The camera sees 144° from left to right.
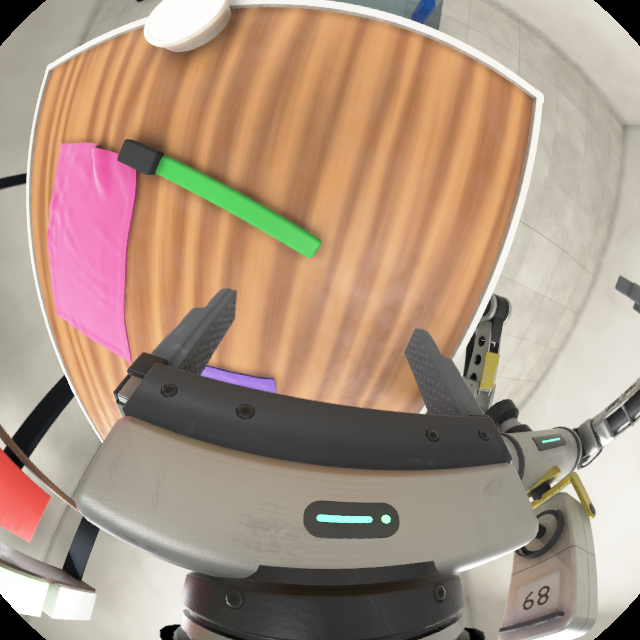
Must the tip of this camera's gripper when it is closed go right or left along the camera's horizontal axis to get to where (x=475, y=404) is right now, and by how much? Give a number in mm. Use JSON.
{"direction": "right", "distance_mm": 66}

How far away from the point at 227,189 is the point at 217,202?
0.060 ft

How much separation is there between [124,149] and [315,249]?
10.61 inches

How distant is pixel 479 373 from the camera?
675mm

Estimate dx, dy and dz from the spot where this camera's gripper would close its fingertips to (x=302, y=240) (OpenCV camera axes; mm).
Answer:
(-22, -87, 109)

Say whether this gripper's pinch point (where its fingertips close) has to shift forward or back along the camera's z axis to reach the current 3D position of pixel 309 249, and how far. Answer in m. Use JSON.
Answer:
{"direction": "forward", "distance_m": 0.114}

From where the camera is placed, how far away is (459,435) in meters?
0.062

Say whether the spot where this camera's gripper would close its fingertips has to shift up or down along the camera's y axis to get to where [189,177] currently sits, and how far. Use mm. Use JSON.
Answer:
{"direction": "up", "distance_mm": 160}

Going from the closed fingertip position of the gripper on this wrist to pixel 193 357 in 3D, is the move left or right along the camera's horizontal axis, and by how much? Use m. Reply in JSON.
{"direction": "left", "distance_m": 0.054}

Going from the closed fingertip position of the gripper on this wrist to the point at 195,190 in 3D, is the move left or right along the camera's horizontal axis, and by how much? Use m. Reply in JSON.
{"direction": "left", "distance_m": 0.141}

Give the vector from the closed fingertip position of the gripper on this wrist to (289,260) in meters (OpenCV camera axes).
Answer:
(-0.039, -0.070, 0.132)

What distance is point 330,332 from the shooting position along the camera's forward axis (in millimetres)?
329

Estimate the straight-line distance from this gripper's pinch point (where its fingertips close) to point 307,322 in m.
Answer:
0.171

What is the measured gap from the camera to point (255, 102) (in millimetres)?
196

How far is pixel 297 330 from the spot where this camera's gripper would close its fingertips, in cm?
17.9

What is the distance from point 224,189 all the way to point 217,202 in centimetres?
1.6

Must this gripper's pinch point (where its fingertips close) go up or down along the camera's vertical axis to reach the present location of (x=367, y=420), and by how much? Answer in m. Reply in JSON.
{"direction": "down", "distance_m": 0.024}

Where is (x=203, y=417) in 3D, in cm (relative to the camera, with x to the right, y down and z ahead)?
(-2.7, 2.3, 5.1)

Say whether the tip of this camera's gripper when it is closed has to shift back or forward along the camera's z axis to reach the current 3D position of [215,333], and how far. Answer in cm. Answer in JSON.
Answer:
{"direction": "back", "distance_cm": 3.6}

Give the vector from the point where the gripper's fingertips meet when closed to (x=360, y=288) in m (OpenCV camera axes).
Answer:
(0.045, -0.040, 0.147)
